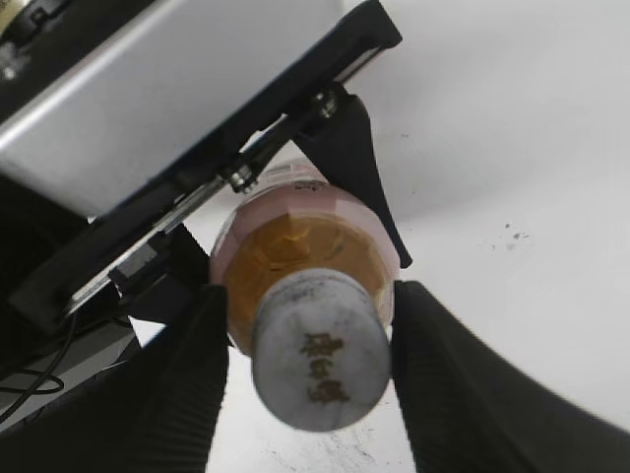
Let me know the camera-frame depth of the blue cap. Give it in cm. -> The camera can't see the blue cap from here.
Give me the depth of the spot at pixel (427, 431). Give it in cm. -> Close to 9.1 centimeters.
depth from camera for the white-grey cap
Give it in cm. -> Roughly 9.5 centimeters.
